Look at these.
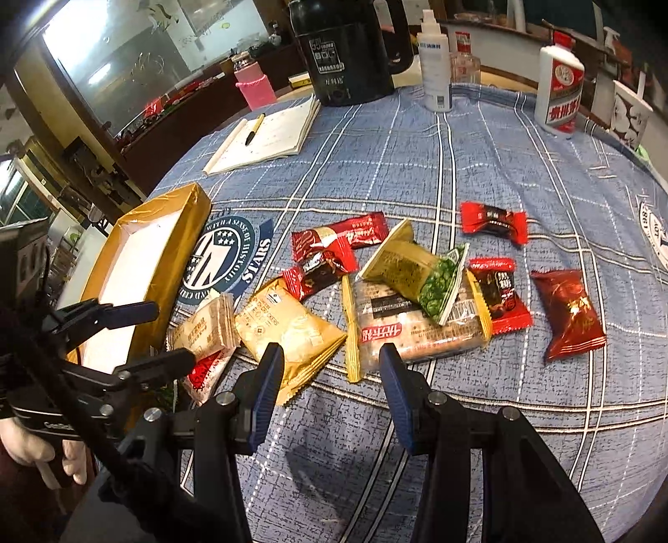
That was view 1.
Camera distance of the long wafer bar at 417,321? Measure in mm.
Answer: 153 mm.
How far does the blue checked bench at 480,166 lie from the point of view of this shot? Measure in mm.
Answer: 220 mm.
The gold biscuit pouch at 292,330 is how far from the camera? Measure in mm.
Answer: 166 mm.
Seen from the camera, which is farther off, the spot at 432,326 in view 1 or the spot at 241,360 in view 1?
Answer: The spot at 241,360 in view 1.
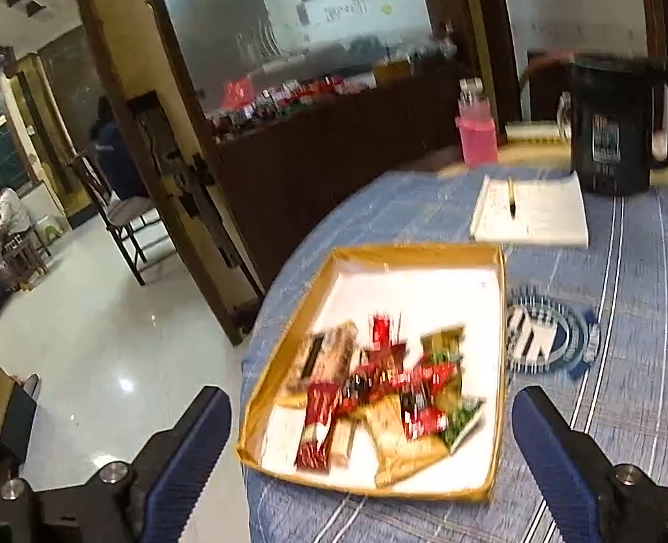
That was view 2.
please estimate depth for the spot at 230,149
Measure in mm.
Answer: 1350 mm.
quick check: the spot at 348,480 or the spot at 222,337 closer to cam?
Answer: The spot at 348,480.
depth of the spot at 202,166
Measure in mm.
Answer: 1384 mm.
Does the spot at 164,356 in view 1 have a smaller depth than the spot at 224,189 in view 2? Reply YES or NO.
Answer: YES.
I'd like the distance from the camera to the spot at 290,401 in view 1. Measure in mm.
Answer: 165 mm.
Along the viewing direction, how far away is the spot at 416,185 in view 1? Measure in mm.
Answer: 236 mm.
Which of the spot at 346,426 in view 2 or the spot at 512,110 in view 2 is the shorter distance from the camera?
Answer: The spot at 346,426 in view 2.
